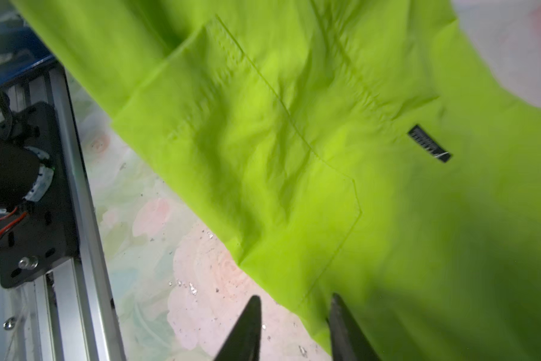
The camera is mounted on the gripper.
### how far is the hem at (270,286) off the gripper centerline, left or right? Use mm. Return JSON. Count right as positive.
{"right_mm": -15}

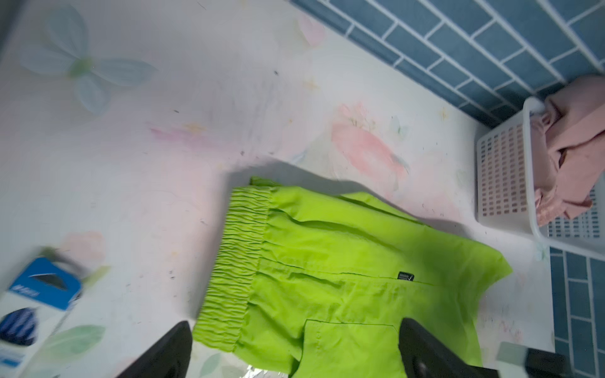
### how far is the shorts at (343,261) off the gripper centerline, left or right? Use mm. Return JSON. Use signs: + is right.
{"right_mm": 72}

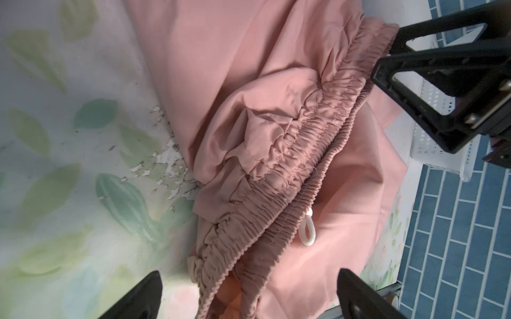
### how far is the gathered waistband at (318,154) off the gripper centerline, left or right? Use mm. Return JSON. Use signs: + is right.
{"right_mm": 57}

